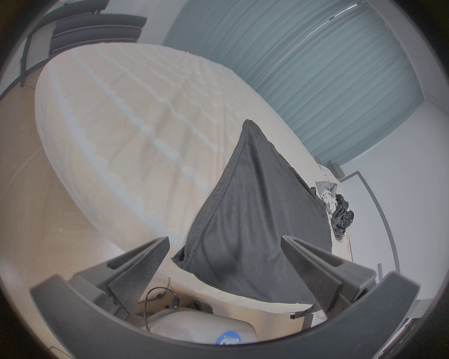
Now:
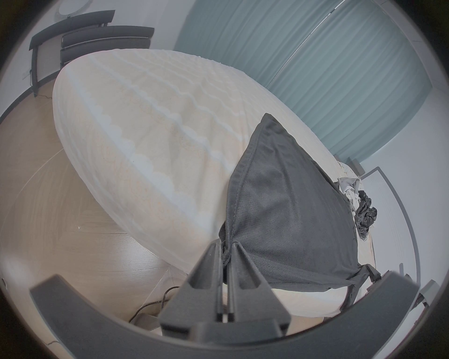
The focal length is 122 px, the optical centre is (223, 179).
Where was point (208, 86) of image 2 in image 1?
[190, 89]
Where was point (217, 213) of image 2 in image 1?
[184, 230]
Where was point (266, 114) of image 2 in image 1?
[246, 120]
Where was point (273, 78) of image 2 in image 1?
[262, 77]
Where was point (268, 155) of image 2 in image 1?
[242, 167]
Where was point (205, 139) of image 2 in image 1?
[178, 153]
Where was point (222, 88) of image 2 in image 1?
[205, 91]
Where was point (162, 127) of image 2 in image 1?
[135, 143]
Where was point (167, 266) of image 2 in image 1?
hidden
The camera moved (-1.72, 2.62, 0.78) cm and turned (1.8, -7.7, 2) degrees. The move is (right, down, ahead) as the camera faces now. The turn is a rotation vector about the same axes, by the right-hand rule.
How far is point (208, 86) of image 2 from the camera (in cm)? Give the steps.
Same point in image 1: (190, 89)
Lens distortion: too large to triangulate
Depth by eye ≈ 27.2 cm
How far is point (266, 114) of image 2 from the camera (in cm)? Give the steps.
Same point in image 1: (246, 120)
Lens distortion: too large to triangulate
Depth by eye ≈ 33.3 cm
